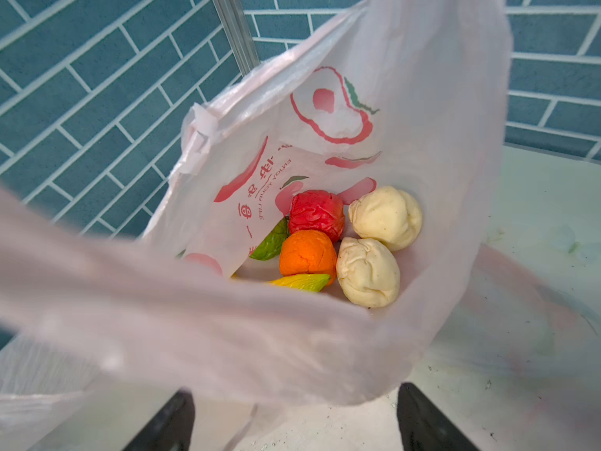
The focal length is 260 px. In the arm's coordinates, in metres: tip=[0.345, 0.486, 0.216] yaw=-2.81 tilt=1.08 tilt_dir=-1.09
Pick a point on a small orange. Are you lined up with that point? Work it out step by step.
Small orange: at (307, 252)
Spot straight below the gripper: (346, 421)
Offset right in the image ≈ -0.016 m
Offset up in the image ≈ 0.136 m
Image right, in the arm's axes = (cos(yaw), sin(yaw)) = (cos(-2.81), sin(-2.81)) = (-0.946, -0.326)
Image up, in the arm's axes = (-sin(yaw), cos(yaw)) = (0.326, -0.946)
Move = offset right × image right + offset up × image up = -0.016 × (-0.946, -0.326) + 0.136 × (0.326, -0.946) = (0.059, -0.123) m
Goal = tip + move = (0.345, 0.486) + (0.059, -0.123) = (0.404, 0.363) m
Length of the move = √(0.059² + (-0.123)²) = 0.136 m
Lined up (within 0.02 m)? 0.136 ≥ 0.02, so no
